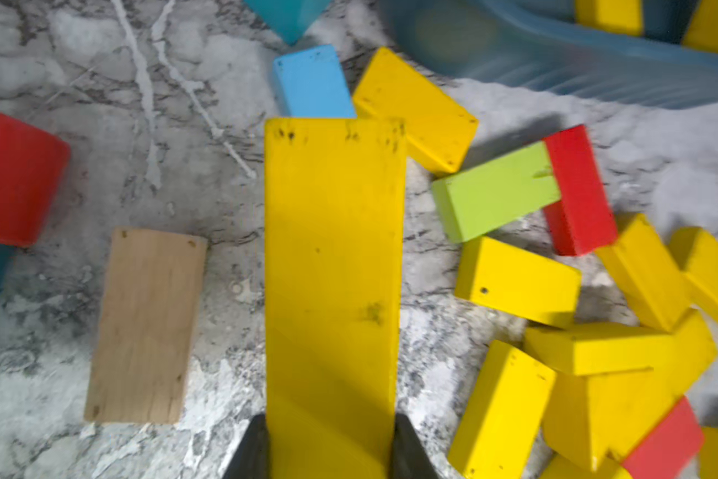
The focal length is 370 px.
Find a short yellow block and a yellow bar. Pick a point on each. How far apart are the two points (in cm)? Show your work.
Short yellow block: at (494, 435), depth ≈ 16.8 cm
Yellow bar: at (333, 162), depth ≈ 6.9 cm
Difference across the image ≈ 12.6 cm
Depth difference = 16.8 − 6.9 = 9.9 cm
Total distance = √(difference across the image² + depth difference²) = √(12.6² + 9.9²) = 16.0 cm
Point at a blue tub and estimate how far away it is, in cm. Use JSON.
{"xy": [458, 24], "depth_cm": 13.3}
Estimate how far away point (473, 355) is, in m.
0.183
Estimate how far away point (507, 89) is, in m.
0.194
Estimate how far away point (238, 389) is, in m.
0.155
